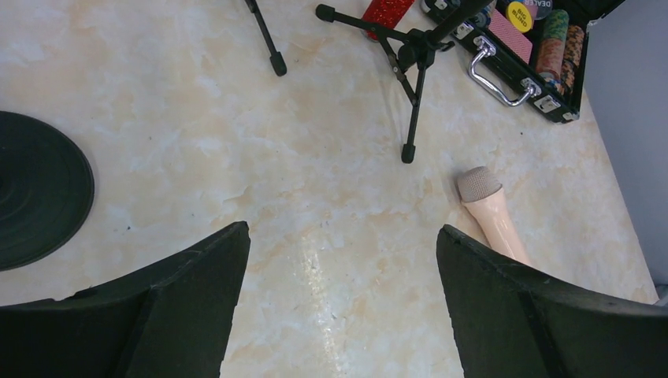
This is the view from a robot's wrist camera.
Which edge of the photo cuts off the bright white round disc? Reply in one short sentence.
The round disc cut off by the left edge is dark, not white.
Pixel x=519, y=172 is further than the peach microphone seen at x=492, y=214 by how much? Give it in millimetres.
92 millimetres
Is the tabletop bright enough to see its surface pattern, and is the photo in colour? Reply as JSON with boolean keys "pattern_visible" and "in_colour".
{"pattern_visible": true, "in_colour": true}
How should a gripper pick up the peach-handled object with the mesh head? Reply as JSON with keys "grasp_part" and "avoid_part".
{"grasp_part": "peach handle", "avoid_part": "mesh head"}
